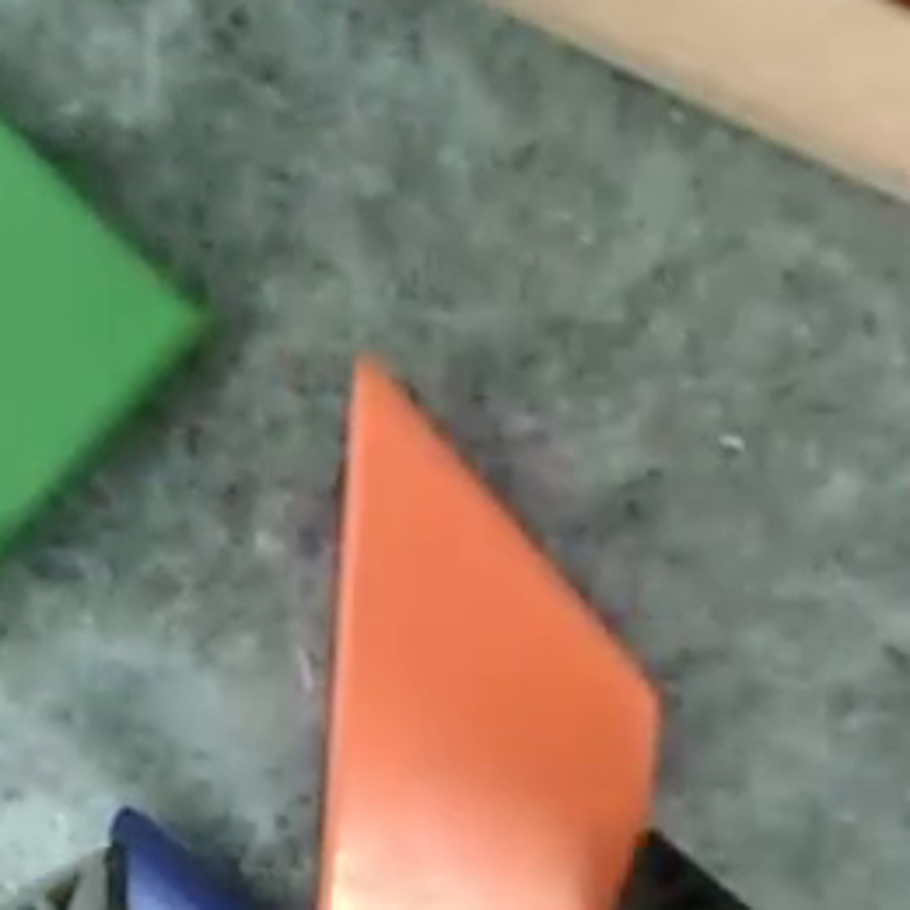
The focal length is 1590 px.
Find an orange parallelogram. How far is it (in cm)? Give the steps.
Location: (481, 799)
Opposite edges: (326, 786), (651, 807)
Span in the image = √((651 - 326)² + (807 - 786)²) = 326 px
Real span ≈ 2.5 cm
Depth = focal length · real span / span in the image = 1590 · 2.5 / 326 = 12.2 cm
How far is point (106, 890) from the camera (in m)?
0.115
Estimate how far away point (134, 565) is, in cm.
13.1
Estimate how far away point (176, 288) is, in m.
0.120
